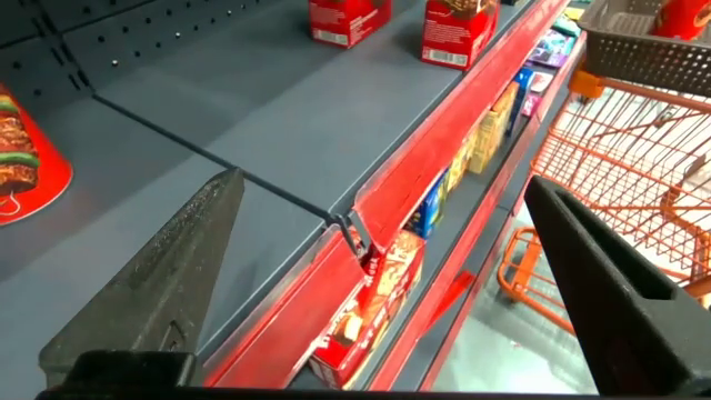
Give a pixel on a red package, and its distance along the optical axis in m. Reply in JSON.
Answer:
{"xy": [28, 156], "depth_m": 0.217}

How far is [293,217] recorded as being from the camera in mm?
211

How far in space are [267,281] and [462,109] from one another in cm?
23.2

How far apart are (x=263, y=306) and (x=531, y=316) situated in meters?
1.107

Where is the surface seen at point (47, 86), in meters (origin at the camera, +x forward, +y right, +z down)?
(0.305, -0.260, -0.100)

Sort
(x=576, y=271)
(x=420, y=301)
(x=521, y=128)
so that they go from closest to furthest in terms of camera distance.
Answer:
(x=576, y=271) → (x=420, y=301) → (x=521, y=128)

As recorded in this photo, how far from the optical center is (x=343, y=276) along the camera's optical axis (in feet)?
0.717

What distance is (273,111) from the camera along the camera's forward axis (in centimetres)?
28.4

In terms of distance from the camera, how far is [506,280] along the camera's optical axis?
1113 millimetres

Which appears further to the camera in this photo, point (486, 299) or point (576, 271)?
point (486, 299)

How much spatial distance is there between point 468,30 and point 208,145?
235 millimetres

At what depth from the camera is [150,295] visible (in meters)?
0.077

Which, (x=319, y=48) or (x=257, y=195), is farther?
(x=319, y=48)

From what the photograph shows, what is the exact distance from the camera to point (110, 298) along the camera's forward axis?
0.246 feet

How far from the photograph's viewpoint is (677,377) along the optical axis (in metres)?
0.066

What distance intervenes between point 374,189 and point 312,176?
0.041m

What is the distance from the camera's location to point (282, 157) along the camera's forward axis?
0.246 metres

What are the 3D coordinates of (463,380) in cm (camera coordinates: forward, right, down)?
(96.5, 28.9, 46.7)
